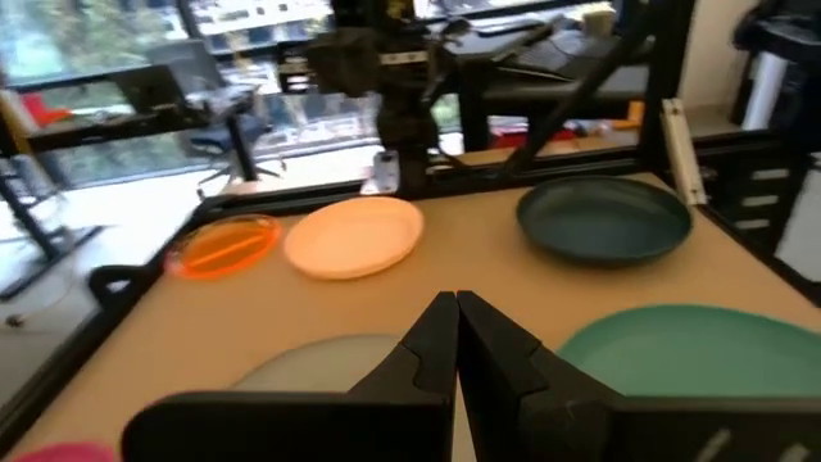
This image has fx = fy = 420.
How much lateral travel brings the tool tip in line with the small green plate located at (668, 350)?
a: left 20.0 cm
b: right 20.0 cm
Answer: b
From the wrist camera's point of view, how high or low is the small green plate located at (668, 350) relative to the gripper's aim?
a: down 15.0 cm
b: up 15.0 cm
Answer: a
Along the approach axis only, how far from the fingertips to the small green plate located at (668, 350)?
a: 19.2 cm
b: 4.1 cm
c: 8.9 cm
Answer: a
